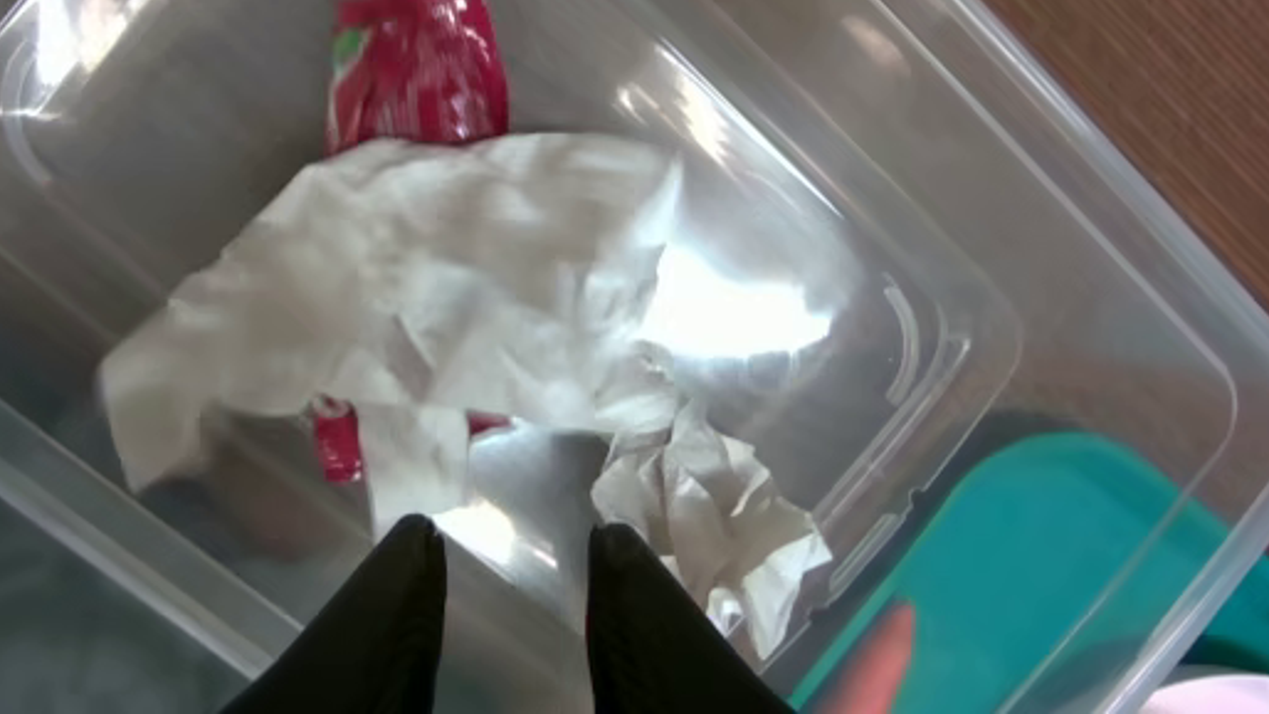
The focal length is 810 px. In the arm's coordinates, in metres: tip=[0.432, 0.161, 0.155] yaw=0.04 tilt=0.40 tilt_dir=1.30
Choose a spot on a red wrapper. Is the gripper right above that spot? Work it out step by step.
Red wrapper: pixel (418, 60)
Going straight down, the gripper lands at: (461, 375)
Error right in the picture ≈ -0.011 m
Error up in the picture ≈ 0.078 m
Picture right, in the arm's axes = (cos(yaw), sin(yaw)) = (cos(0.04), sin(0.04)) = (0.999, 0.040)
Picture up, in the arm's axes = (-sin(yaw), cos(yaw)) = (-0.040, 0.999)
Move = error right × picture right + error up × picture up = -0.011 × (0.999, 0.040) + 0.078 × (-0.040, 0.999) = (-0.014, 0.077) m
New position = tip + move = (0.432, 0.161) + (-0.014, 0.077) = (0.418, 0.238) m
Length of the move = √((-0.014)² + 0.077²) = 0.078 m
Lined up (within 0.02 m)? 0.078 ≥ 0.02, so no
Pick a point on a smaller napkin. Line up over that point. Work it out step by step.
Smaller napkin: pixel (717, 505)
Going straight down, the gripper lands at: (461, 375)
Error right in the picture ≈ 0.070 m
Error up in the picture ≈ -0.038 m
Picture right, in the arm's axes = (cos(yaw), sin(yaw)) = (cos(0.04), sin(0.04)) = (0.999, 0.040)
Picture up, in the arm's axes = (-sin(yaw), cos(yaw)) = (-0.040, 0.999)
Move = error right × picture right + error up × picture up = 0.070 × (0.999, 0.040) + (-0.038) × (-0.040, 0.999) = (0.071, -0.035) m
New position = tip + move = (0.432, 0.161) + (0.071, -0.035) = (0.503, 0.126) m
Length of the move = √(0.071² + (-0.035)²) = 0.079 m
Lined up before the move (within 0.02 m)? 0.079 ≥ 0.02, so no
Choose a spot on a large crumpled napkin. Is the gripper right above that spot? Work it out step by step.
Large crumpled napkin: pixel (443, 295)
Going straight down, the gripper lands at: (461, 375)
Error right in the picture ≈ -0.004 m
Error up in the picture ≈ 0.019 m
Picture right, in the arm's axes = (cos(yaw), sin(yaw)) = (cos(0.04), sin(0.04)) = (0.999, 0.040)
Picture up, in the arm's axes = (-sin(yaw), cos(yaw)) = (-0.040, 0.999)
Move = error right × picture right + error up × picture up = -0.004 × (0.999, 0.040) + 0.019 × (-0.040, 0.999) = (-0.005, 0.019) m
New position = tip + move = (0.432, 0.161) + (-0.005, 0.019) = (0.427, 0.180) m
Length of the move = √((-0.005)² + 0.019²) = 0.01965 m
Lined up (within 0.02 m)? 0.01965 < 0.02, so yes
